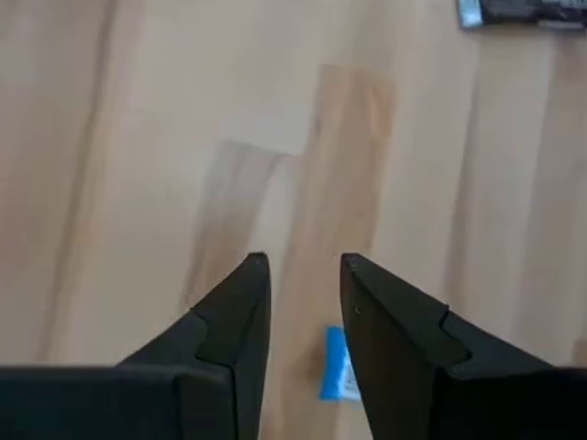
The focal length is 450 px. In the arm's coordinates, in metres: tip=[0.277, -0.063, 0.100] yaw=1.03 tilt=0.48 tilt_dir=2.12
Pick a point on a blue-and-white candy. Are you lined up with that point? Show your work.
Blue-and-white candy: pixel (338, 366)
Spot straight below the gripper: (235, 249)
Gap right in the image ~ 0.049 m
Gap up in the image ~ -0.056 m
Image right, in the arm's axes = (cos(yaw), sin(yaw)) = (cos(1.03), sin(1.03)) = (0.515, 0.857)
Image up, in the arm's axes = (-sin(yaw), cos(yaw)) = (-0.857, 0.515)
Move = gap right * image right + gap up * image up = 0.049 * (0.515, 0.857) + (-0.056) * (-0.857, 0.515) = (0.073, 0.013) m
New position = tip + move = (0.277, -0.063) + (0.073, 0.013) = (0.350, -0.050) m
Length of the move = sqrt(0.073**2 + 0.013**2) = 0.074 m
Lined up (within 0.02 m)? 0.074 >= 0.02, so no
